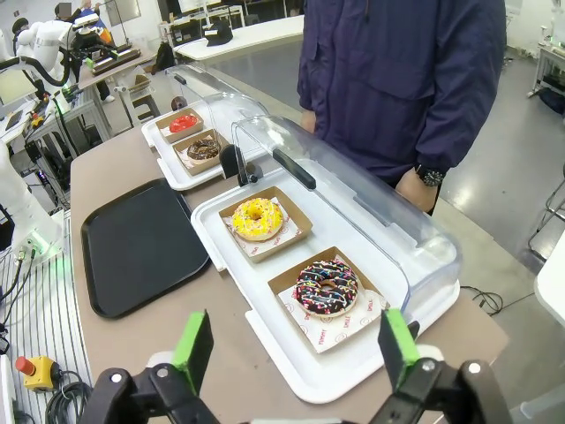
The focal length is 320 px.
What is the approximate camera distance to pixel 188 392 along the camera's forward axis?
0.265 feet

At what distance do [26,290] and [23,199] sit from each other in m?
0.279

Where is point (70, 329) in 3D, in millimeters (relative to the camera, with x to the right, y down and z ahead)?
(-542, 281, 649)

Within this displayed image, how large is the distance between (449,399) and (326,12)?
69.7 cm

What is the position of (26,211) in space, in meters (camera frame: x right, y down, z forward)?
(-0.797, -0.022, 0.757)

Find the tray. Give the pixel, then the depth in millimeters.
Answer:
[142, 245], 620 millimeters

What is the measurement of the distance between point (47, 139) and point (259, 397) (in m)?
2.651

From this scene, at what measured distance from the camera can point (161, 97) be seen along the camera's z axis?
2828 mm

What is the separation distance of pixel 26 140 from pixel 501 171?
3.373m

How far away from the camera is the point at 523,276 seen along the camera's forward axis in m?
1.290

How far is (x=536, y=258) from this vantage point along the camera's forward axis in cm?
134.9

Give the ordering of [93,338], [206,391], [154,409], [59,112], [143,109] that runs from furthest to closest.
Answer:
1. [143,109]
2. [59,112]
3. [93,338]
4. [206,391]
5. [154,409]

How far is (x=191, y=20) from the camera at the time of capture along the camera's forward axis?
11.621 ft

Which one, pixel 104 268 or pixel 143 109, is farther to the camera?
pixel 143 109

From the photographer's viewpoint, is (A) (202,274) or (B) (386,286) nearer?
(B) (386,286)

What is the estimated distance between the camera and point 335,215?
60.8 cm

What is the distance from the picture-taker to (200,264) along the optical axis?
564 mm

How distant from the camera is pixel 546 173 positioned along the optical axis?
1.796 m
